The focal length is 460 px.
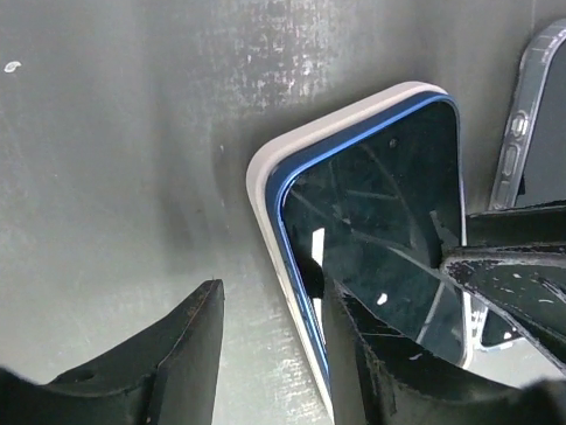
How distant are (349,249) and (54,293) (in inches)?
3.83

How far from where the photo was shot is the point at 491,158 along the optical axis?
18.7 centimetres

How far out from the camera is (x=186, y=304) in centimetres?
11.8

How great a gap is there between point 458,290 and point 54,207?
0.16 metres

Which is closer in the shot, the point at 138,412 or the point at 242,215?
the point at 138,412

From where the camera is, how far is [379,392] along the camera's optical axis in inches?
2.77

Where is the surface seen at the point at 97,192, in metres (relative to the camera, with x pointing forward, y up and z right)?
(0.135, 0.006, -0.056)

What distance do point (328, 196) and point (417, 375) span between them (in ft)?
0.25

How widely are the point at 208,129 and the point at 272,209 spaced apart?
3.2 centimetres

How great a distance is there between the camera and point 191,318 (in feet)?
0.35

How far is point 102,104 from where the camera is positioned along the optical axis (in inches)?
4.97

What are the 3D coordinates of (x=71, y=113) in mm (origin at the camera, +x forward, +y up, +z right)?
(124, 27, -58)

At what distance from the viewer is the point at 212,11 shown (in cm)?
12.8

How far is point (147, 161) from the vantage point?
13.7 centimetres

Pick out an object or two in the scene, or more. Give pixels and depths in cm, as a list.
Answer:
- case [519, 127]: 17.5 cm

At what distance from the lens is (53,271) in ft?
0.46

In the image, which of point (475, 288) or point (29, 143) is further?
point (475, 288)
